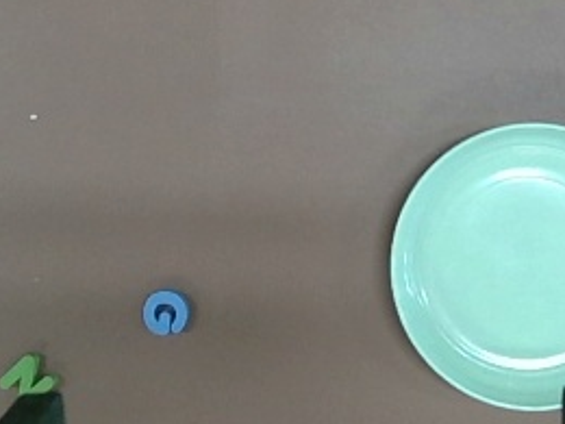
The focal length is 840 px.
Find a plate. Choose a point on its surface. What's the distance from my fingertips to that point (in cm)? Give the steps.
Where the fingertips would meet: pixel (314, 403), depth ~ 16.4 cm
Plate: pixel (531, 257), depth ~ 59.8 cm
Forward = object depth - fingertip depth = 59.8 - 16.4 = 43.4 cm
Right of the fingertips ~ 12.5 cm
Down from the fingertips ~ 5.4 cm
Straight-line distance = sqrt(forward**2 + right**2 + down**2) = sqrt(43.4**2 + 12.5**2 + 5.4**2) = 45.5 cm
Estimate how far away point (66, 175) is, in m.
0.606
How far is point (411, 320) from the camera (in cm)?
58.2
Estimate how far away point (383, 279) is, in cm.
60.3
